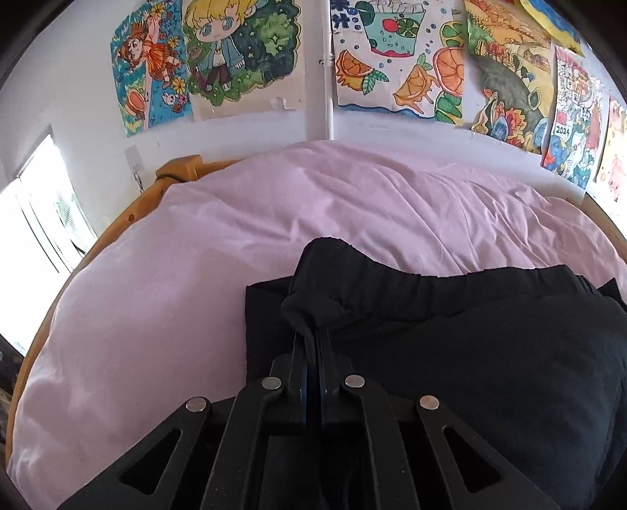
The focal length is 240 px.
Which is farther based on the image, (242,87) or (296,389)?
(242,87)

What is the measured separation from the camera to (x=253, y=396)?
0.070 m

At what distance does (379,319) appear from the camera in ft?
0.557

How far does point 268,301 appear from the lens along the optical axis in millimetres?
173

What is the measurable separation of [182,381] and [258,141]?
487mm

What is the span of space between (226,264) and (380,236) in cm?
16.3

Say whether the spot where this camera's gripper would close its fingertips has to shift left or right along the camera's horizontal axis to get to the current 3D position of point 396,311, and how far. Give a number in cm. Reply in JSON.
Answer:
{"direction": "right", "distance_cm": 6.5}

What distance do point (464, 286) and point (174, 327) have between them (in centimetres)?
24.8

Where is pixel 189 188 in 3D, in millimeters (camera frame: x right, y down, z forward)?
(-174, -121, 302)

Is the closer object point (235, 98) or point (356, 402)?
point (356, 402)

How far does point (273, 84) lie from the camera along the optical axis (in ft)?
1.204

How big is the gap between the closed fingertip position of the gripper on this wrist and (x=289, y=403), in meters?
0.060

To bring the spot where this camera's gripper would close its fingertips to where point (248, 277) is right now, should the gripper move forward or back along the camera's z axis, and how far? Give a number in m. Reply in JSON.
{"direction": "forward", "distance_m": 0.070}

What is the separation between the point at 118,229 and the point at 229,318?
0.340 meters

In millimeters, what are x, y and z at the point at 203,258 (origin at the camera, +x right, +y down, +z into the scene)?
(-97, -13, 205)

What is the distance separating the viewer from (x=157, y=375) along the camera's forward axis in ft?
0.417

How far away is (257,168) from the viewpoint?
0.988 ft

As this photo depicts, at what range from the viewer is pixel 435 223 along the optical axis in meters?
0.280

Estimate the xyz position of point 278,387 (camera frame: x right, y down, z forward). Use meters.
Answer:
(-0.011, 0.039, 0.075)

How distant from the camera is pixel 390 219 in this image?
0.891ft

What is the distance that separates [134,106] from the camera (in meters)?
0.385

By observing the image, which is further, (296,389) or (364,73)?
(364,73)

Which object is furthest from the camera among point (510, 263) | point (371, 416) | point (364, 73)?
point (364, 73)

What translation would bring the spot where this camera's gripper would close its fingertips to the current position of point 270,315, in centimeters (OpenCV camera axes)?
(-2.7, -0.5, 3.3)

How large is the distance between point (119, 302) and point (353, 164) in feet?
1.065

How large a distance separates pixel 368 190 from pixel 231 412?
281mm

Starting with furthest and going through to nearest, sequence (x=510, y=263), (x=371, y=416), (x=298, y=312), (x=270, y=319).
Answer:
(x=510, y=263)
(x=270, y=319)
(x=298, y=312)
(x=371, y=416)
